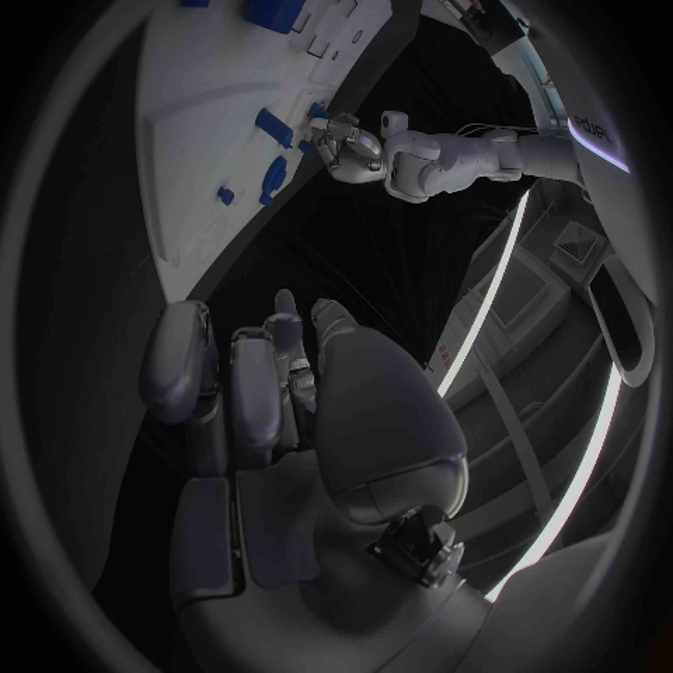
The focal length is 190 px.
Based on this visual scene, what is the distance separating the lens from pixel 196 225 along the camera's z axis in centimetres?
15.0

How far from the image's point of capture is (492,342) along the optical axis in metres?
1.62

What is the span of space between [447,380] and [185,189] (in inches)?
67.12

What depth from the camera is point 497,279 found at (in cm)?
129.3

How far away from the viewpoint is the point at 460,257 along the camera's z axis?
0.98 m

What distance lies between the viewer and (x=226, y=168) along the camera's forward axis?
13.9cm

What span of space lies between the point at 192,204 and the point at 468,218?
52.76 inches

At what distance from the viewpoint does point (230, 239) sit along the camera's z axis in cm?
28.1

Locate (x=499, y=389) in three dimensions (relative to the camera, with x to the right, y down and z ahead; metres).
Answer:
(1.676, 0.425, 1.410)

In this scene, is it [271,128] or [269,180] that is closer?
[271,128]

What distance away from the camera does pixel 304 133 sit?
27.9cm

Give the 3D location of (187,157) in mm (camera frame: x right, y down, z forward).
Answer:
(-99, -98, 85)

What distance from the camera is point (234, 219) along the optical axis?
25.3 centimetres

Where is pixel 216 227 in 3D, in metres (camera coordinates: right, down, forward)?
(-0.152, -0.115, 0.211)

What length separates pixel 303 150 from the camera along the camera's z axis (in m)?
0.30

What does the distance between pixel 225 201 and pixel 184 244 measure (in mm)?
54

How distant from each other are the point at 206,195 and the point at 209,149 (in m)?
0.04

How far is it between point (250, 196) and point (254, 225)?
0.405 ft

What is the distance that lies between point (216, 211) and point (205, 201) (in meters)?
0.03
